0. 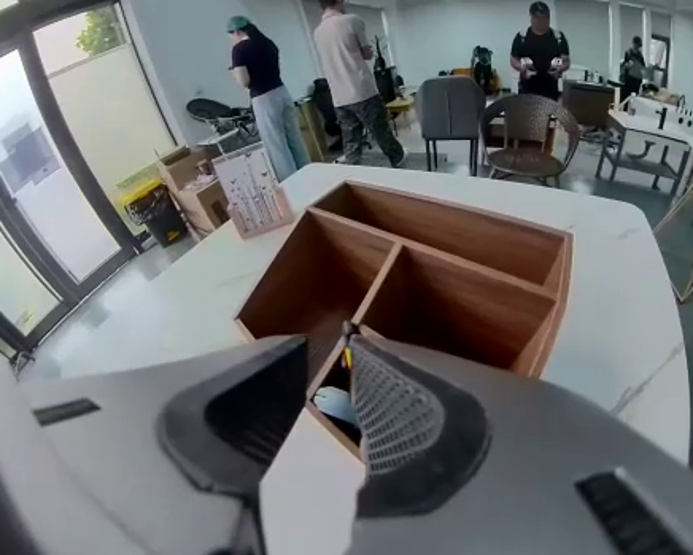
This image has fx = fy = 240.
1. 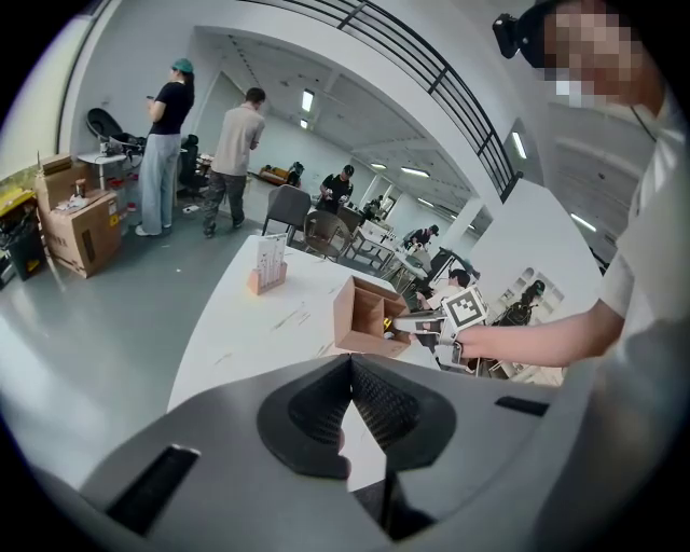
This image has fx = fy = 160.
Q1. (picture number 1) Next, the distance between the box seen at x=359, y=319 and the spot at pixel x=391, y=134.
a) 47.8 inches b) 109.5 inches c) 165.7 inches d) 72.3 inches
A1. c) 165.7 inches

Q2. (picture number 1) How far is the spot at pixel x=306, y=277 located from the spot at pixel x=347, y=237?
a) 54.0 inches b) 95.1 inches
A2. a) 54.0 inches

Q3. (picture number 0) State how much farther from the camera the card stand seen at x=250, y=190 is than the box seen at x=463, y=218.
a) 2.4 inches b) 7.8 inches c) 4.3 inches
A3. b) 7.8 inches

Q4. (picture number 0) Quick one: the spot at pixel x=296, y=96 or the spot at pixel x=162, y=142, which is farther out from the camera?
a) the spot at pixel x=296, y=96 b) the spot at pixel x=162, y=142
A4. a) the spot at pixel x=296, y=96

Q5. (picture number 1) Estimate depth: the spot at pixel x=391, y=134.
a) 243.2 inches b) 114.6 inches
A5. b) 114.6 inches

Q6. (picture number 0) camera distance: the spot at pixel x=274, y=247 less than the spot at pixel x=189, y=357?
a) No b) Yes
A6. a) No

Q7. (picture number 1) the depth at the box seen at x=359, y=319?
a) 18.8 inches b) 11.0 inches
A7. a) 18.8 inches

